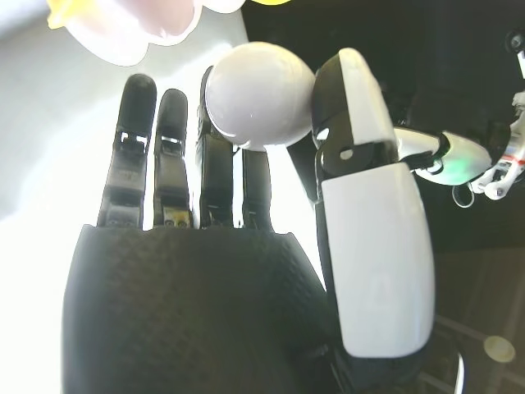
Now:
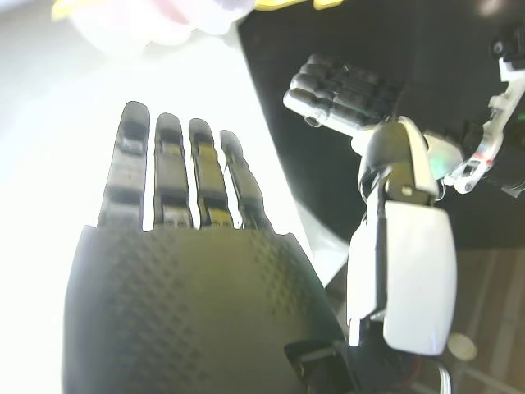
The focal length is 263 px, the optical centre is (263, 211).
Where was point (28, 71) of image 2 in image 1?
[41, 95]
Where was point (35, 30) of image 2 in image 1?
[46, 54]
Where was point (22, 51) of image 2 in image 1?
[34, 75]
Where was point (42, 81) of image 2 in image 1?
[55, 103]
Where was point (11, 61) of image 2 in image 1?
[24, 87]
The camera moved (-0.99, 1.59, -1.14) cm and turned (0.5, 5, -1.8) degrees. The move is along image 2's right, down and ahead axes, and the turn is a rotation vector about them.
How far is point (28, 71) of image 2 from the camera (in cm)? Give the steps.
Same point in image 1: (41, 95)
Lens distortion: too large to triangulate
Depth by eye ≈ 25.5 cm
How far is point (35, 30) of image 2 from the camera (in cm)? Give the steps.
Same point in image 1: (46, 54)
Lens distortion: too large to triangulate
Depth by eye ≈ 24.9 cm
